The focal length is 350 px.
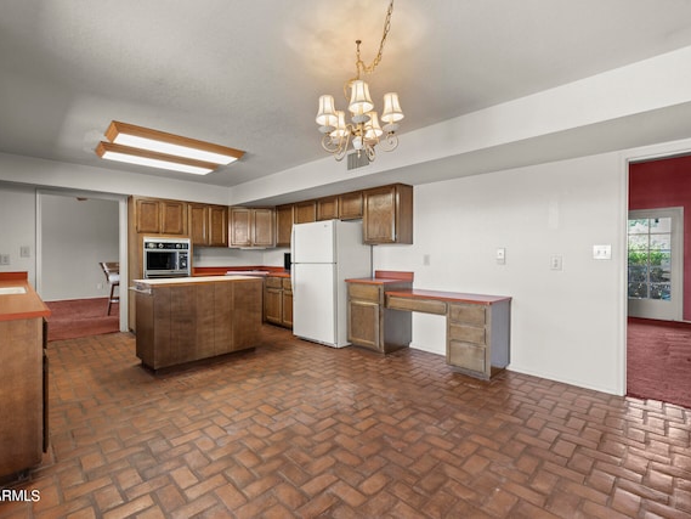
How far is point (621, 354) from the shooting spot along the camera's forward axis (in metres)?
2.95

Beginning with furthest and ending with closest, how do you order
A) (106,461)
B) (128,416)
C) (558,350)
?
(558,350) > (128,416) > (106,461)

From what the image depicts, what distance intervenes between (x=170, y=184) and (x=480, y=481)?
534 cm

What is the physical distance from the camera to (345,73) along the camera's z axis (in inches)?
91.3

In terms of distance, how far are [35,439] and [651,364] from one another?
528cm

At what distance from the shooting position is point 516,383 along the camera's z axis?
322 centimetres

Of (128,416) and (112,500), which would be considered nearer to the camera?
(112,500)

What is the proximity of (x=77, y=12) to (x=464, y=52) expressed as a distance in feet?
6.78

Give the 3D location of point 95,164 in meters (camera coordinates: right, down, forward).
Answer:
(-3.24, -1.22, 4.51)

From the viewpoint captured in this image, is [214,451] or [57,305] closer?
[214,451]

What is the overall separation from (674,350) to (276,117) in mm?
5262

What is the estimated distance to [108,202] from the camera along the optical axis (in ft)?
28.3

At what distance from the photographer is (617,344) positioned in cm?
297

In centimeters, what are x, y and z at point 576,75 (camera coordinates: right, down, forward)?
(153, -121, 233)

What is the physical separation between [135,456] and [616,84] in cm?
371

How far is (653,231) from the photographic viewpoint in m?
6.07

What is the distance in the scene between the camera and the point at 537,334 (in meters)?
3.41

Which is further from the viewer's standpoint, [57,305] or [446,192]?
[57,305]

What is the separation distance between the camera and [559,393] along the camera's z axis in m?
2.99

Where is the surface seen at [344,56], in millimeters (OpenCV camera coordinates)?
(-8, -1225, 2116)

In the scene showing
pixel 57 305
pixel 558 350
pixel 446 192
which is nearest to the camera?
pixel 558 350

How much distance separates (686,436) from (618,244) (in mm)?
1440

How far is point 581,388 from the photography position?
3.12 metres
